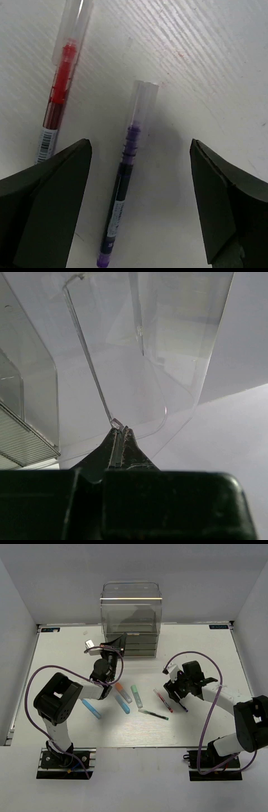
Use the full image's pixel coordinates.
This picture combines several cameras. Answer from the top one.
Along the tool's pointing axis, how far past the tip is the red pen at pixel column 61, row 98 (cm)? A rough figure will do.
roughly 3 centimetres
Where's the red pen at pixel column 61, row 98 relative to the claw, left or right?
left
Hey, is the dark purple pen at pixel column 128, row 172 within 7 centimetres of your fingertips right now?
yes
